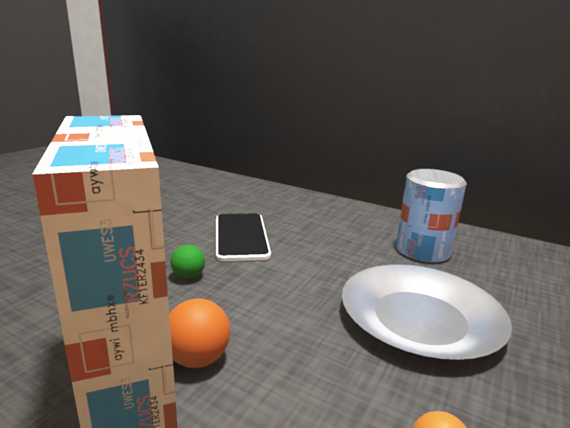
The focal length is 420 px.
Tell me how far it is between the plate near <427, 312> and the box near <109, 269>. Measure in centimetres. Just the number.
34.2
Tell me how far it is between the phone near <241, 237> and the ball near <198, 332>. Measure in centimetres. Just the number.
26.0
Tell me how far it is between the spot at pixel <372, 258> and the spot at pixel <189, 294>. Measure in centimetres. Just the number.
24.5
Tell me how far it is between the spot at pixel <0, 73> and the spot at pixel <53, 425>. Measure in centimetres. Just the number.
90.5
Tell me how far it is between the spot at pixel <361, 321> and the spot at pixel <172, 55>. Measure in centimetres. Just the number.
89.1
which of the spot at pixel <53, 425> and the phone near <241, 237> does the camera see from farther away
phone near <241, 237>
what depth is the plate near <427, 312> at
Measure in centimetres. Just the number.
44.7
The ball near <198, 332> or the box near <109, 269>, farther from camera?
ball
